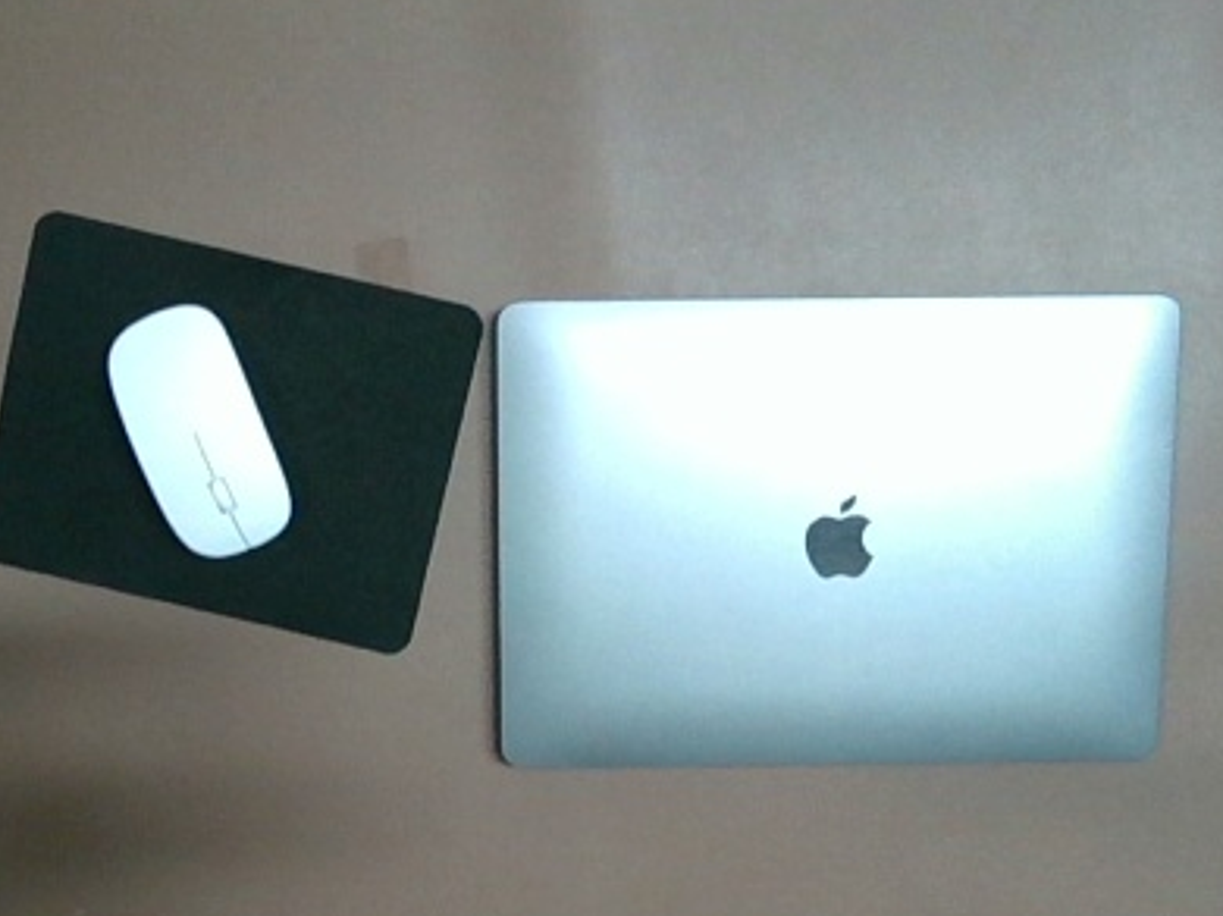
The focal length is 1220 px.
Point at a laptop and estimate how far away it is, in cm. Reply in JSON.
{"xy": [813, 531], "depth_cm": 54.6}
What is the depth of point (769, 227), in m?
0.537
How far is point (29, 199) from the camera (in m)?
0.540
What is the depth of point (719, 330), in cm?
53.6
